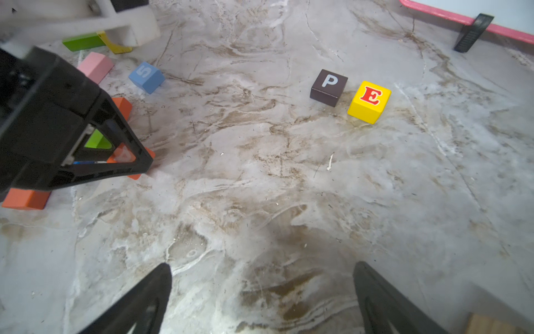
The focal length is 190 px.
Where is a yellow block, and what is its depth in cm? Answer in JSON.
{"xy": [370, 101], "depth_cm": 18.1}
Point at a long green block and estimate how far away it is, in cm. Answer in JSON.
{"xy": [84, 42], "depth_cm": 28.4}
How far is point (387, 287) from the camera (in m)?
0.074
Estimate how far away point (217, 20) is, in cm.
28.6
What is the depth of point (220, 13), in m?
0.291
